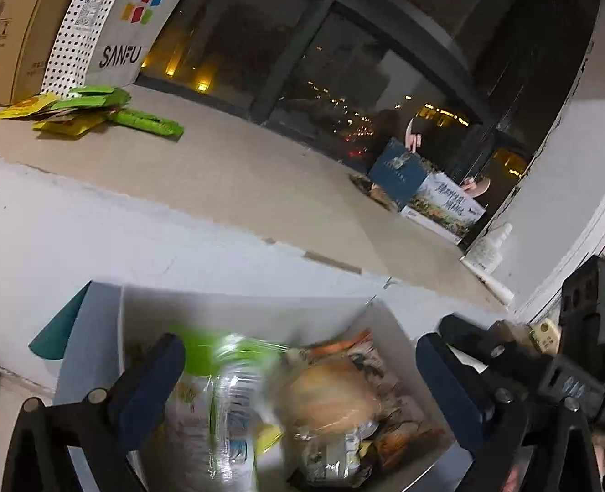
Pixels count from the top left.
Roughly how far is pixel (206,327) from pixel (471,122) in the actual scene?
Answer:
107.0 cm
Depth of pixel (471,122) minus depth of pixel (366,190)?
Answer:
17.4 cm
Work out how far pixel (206,327) is from the camera's viewpoint.
Answer:
23.5 cm
Is the separation between pixel (358,261) and the camera under 20 cm?
Answer:
no
Tell me how much more distant pixel (501,200) is than pixel (315,473).
Answer:
57.3 cm
